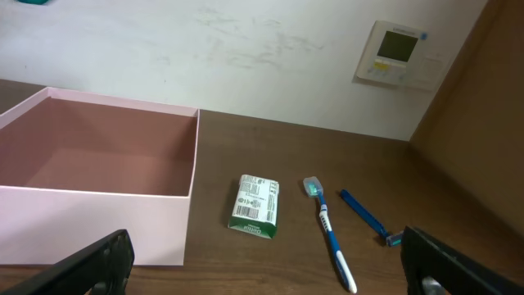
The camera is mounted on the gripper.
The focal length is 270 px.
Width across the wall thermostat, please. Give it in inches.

approx. 4.9 in

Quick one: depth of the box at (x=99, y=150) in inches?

approx. 15.5 in

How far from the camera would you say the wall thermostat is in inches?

approx. 23.8 in

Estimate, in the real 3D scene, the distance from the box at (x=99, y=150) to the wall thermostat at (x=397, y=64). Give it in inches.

approx. 24.6 in

